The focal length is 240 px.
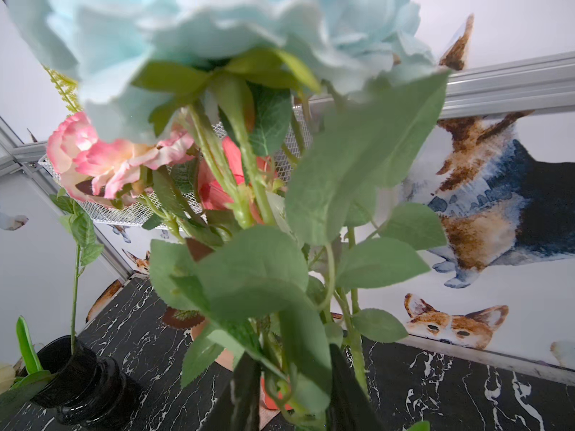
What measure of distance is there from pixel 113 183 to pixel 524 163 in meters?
0.371

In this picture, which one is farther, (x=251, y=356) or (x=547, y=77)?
(x=547, y=77)

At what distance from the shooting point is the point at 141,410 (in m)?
0.483

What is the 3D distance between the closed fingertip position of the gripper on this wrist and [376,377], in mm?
425

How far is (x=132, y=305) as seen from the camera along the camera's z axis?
707 millimetres

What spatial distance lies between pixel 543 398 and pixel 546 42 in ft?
1.487

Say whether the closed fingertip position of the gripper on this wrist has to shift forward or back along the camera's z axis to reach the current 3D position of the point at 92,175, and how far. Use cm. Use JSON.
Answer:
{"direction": "forward", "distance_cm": 4.5}

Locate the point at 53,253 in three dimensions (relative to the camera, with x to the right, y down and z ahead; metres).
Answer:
(-0.645, 0.098, 0.678)

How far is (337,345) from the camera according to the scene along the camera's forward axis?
0.092 m

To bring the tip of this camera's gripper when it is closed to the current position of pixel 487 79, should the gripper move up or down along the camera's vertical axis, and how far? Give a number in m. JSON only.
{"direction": "up", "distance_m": 0.160}

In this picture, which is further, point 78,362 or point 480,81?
point 78,362

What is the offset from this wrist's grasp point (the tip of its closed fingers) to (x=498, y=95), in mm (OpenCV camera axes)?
(180, -148, 110)

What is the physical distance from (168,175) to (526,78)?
0.927 ft

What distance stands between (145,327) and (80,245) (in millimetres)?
310

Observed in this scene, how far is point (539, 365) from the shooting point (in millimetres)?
386

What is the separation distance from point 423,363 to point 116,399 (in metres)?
0.572

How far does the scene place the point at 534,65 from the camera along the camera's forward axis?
0.634ft

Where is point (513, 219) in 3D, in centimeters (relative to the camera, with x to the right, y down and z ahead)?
(27.7, 0.4, 28.7)

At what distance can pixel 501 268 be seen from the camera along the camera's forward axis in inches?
12.98

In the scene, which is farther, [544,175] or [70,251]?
[70,251]

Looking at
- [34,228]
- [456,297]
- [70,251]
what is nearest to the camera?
[456,297]

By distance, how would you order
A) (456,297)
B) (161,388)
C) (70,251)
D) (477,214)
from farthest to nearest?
(70,251)
(161,388)
(456,297)
(477,214)

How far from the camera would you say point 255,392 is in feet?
0.243

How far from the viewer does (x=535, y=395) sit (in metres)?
0.355

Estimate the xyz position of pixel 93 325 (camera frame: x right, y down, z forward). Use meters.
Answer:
(-0.543, 0.290, 0.688)

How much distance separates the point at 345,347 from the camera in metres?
0.147

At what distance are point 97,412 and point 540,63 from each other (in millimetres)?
744
